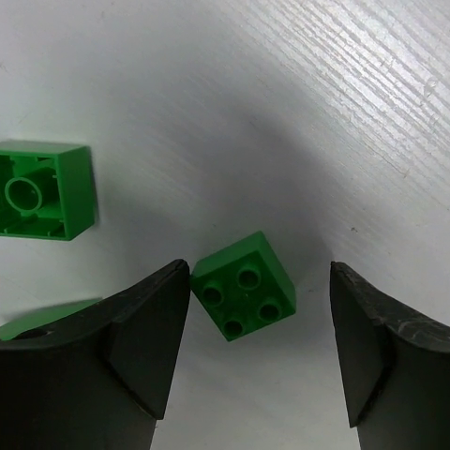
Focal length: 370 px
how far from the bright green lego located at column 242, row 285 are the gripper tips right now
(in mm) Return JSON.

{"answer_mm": 19}

